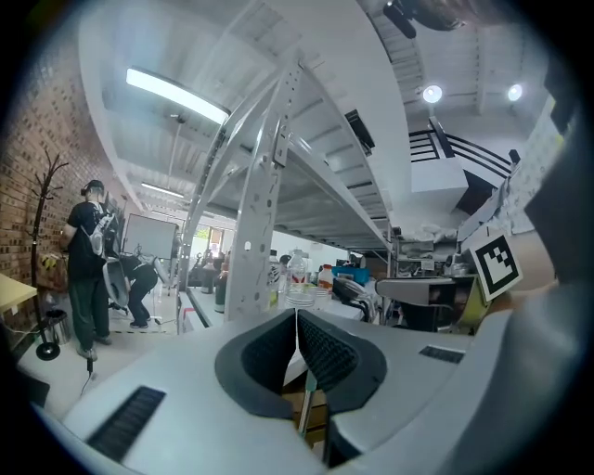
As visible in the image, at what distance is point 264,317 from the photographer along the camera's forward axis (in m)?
0.087

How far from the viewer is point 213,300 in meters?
0.450

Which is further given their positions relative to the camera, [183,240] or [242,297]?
[183,240]

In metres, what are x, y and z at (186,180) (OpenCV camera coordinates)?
(-2.564, -1.323, 2.627)

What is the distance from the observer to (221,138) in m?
0.632

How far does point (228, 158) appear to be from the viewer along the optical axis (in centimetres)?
36.6

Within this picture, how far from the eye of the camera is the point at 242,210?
15.1cm

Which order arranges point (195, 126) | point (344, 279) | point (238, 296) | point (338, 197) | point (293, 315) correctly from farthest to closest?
point (195, 126), point (344, 279), point (338, 197), point (238, 296), point (293, 315)

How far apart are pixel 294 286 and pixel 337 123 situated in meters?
0.721

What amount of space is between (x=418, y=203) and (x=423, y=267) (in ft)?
4.008

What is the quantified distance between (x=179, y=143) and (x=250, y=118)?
2701mm

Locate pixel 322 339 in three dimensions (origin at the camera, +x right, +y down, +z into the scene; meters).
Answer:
(0.015, 0.060, 0.072)

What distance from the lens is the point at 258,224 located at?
0.167m

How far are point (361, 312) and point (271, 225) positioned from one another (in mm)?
548

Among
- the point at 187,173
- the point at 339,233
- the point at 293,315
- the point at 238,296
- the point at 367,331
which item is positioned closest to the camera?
the point at 367,331

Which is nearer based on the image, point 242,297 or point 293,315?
point 293,315

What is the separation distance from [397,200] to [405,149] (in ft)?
4.110

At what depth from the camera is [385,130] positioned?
1010 mm

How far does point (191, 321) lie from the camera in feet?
0.954

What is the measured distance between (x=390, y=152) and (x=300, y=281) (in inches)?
66.89

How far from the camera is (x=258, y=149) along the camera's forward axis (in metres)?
0.166

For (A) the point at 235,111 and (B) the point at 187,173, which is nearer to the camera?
(A) the point at 235,111

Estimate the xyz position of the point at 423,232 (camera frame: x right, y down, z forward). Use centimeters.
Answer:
(242.3, -9.6, 215.0)
